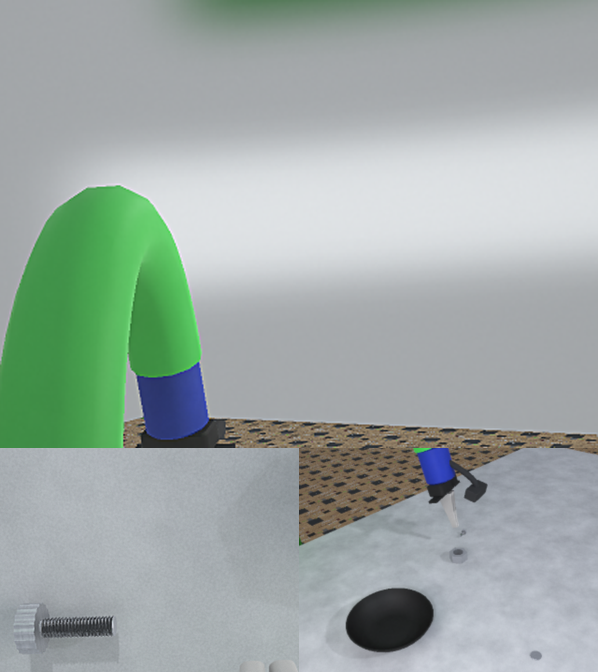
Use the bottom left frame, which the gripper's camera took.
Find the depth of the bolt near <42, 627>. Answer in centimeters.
14.8

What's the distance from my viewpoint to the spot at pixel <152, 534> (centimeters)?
14.7

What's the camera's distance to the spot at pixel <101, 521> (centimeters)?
14.8

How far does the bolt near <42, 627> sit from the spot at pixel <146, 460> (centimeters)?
5.5

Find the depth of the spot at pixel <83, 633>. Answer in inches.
5.8

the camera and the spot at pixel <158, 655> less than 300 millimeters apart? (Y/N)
Y

